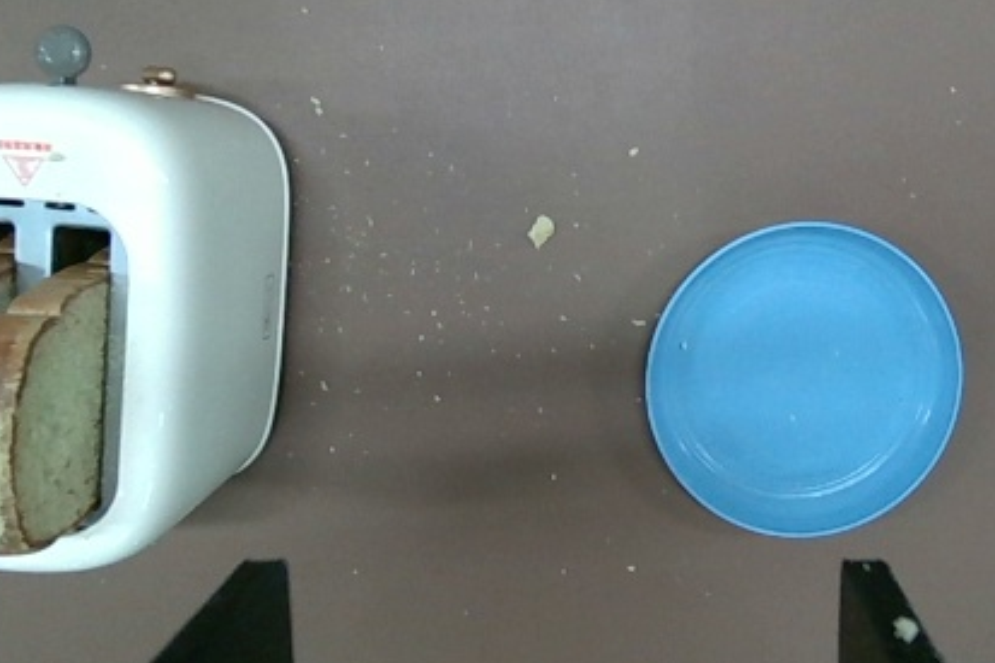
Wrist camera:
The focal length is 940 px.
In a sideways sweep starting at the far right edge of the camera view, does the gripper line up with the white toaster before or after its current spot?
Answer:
after
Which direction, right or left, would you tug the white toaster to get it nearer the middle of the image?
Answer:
right
